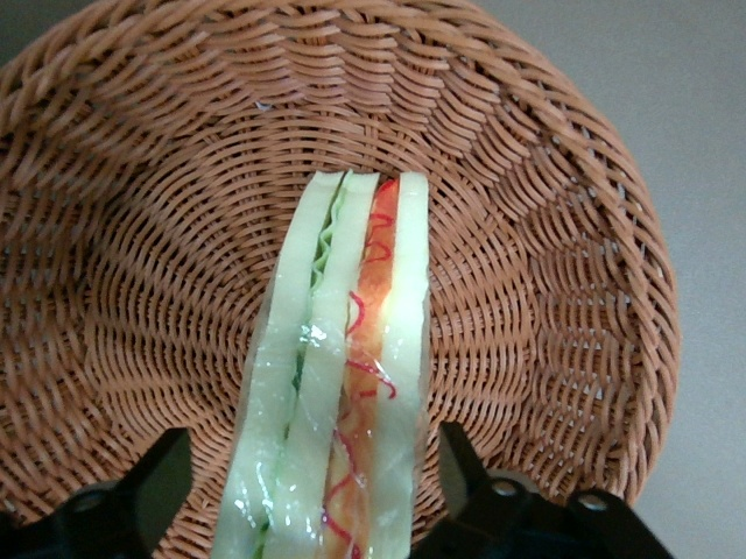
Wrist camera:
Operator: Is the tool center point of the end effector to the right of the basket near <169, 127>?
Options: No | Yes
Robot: Yes
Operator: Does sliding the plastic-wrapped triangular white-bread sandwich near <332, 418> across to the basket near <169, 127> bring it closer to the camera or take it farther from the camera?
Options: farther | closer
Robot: farther
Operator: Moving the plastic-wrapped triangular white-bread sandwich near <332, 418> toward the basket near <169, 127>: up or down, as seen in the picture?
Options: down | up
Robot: up
